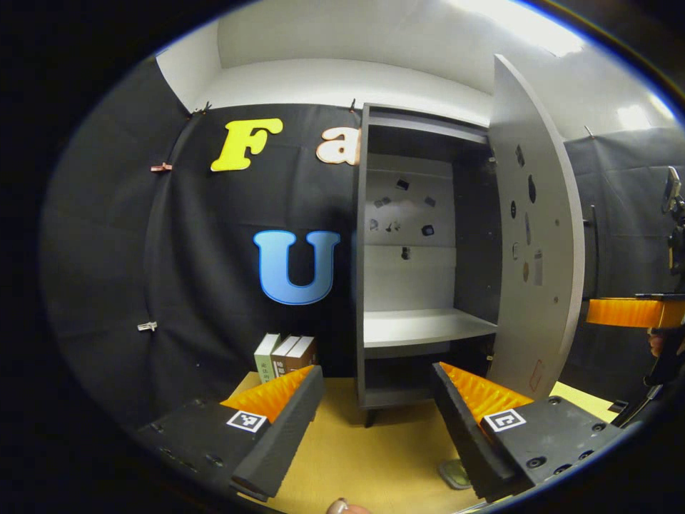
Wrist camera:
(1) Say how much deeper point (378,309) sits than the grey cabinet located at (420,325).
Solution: 182 millimetres
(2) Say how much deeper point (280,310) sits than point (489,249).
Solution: 300 millimetres
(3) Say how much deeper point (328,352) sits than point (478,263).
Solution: 250 millimetres
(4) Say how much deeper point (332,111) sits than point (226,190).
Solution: 123 millimetres
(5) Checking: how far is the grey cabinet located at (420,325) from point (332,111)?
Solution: 1127 millimetres
